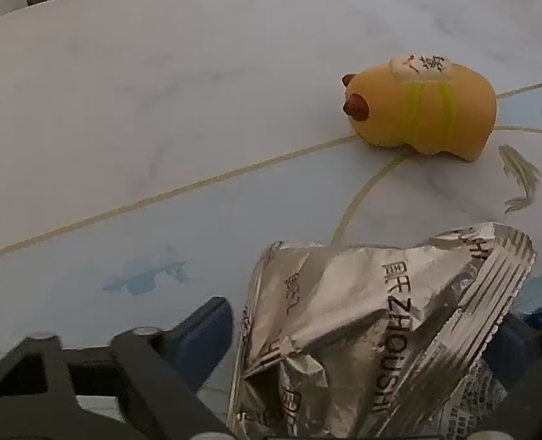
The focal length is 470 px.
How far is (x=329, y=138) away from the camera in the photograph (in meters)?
0.244

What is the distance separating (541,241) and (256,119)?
161mm

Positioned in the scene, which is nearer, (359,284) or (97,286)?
(359,284)

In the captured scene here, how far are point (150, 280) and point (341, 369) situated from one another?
0.103m

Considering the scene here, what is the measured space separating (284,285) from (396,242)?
0.275 feet

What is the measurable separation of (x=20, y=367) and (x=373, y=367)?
81mm

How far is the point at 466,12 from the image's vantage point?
0.358 metres

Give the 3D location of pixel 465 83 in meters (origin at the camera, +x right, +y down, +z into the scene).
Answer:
(0.091, -0.065, 0.204)

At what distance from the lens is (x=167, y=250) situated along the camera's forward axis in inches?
7.80

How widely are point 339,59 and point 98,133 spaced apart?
160 millimetres

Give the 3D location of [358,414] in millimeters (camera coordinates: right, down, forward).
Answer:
(20, 49, 110)

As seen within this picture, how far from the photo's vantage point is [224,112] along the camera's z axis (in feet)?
0.854

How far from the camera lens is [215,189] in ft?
0.727

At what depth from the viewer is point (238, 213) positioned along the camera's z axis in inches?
8.34

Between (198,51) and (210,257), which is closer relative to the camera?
(210,257)

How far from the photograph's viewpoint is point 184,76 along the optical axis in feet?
0.942

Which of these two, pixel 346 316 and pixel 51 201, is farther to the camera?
pixel 51 201

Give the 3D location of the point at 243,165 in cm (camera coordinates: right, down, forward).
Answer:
(-1.4, -2.6, 23.2)

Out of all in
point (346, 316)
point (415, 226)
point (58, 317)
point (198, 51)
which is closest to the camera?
point (346, 316)

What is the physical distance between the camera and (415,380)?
0.358 feet

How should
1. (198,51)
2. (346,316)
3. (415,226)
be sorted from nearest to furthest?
(346,316), (415,226), (198,51)

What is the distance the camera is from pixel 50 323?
0.574ft

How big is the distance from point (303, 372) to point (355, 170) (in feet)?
0.444
